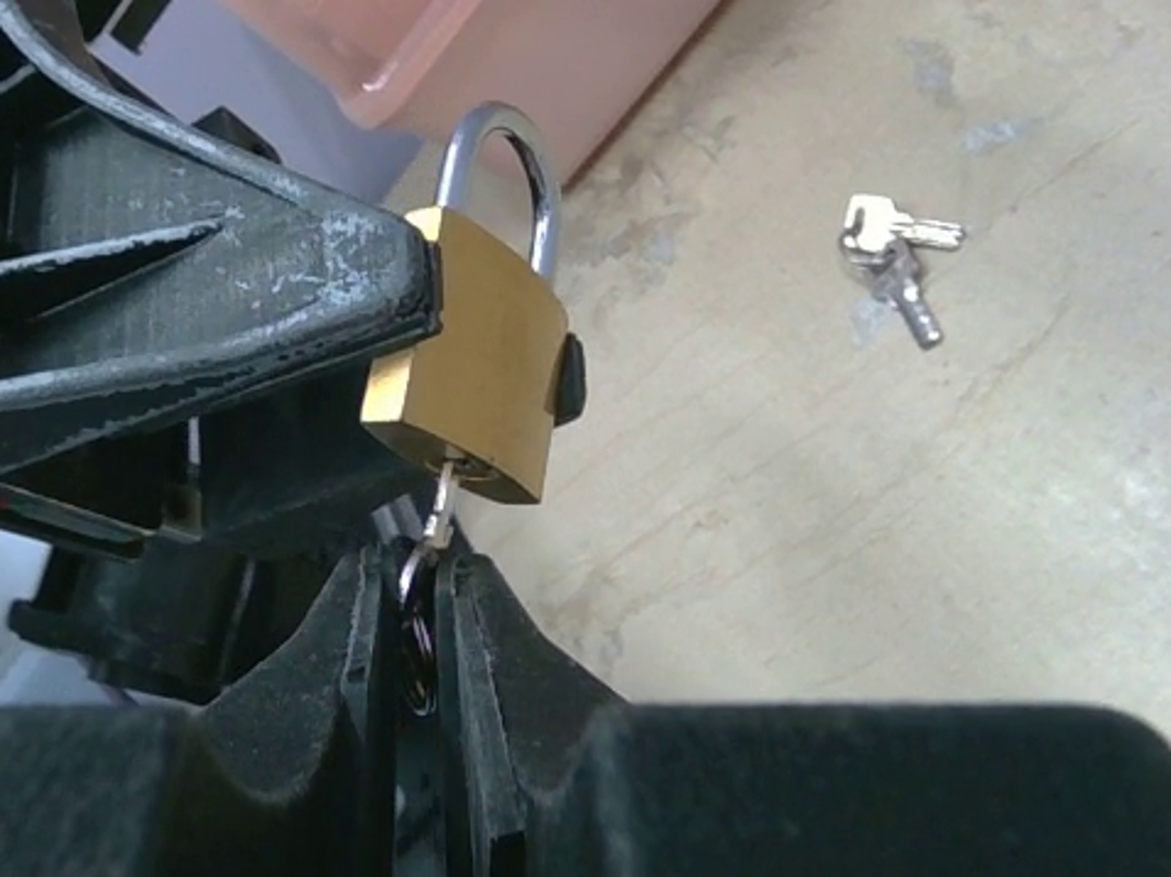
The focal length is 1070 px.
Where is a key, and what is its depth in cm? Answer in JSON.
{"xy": [873, 221], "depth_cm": 36.0}
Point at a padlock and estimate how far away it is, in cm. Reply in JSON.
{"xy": [464, 388], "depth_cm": 14.1}
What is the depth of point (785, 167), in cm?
40.7
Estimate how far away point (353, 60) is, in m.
0.433
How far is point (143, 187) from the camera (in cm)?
16.2
